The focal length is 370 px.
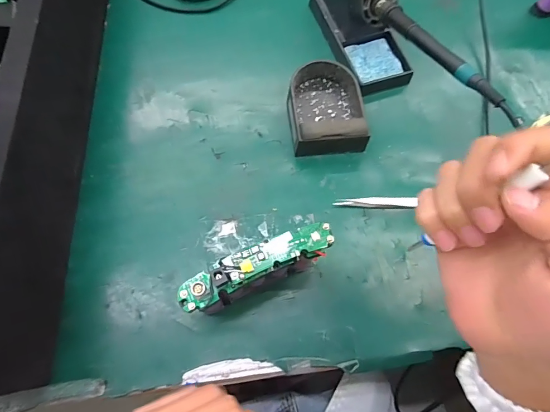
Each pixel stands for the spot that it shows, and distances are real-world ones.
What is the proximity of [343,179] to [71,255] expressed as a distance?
27.4cm

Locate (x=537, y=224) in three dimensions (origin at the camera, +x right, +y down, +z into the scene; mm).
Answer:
(119, 8, 169)

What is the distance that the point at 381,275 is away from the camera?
357mm

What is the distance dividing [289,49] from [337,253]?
0.250 m

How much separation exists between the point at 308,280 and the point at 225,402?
14.1 centimetres

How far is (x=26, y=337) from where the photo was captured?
0.903 ft

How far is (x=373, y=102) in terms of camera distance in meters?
0.434

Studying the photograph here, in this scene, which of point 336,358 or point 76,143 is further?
point 76,143

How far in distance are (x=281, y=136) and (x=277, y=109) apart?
0.107 ft

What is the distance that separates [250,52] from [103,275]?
0.969ft

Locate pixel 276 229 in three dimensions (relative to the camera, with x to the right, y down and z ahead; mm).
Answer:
(1, 23, 365)

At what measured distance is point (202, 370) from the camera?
1.040ft

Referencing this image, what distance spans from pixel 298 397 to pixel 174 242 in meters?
0.276

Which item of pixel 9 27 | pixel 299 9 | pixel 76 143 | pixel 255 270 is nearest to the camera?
pixel 255 270

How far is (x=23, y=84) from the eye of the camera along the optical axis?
0.272m

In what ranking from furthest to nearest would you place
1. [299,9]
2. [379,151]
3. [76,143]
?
[299,9] > [379,151] > [76,143]

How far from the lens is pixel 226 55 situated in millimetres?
439

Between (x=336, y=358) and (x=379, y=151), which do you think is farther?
(x=379, y=151)

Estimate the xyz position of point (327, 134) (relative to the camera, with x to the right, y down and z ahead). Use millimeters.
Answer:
(51, -71, 366)

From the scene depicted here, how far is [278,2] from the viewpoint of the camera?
46.5 cm

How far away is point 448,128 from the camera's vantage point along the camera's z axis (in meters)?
0.412

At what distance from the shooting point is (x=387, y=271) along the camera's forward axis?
0.359m

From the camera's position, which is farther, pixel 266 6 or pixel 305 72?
pixel 266 6
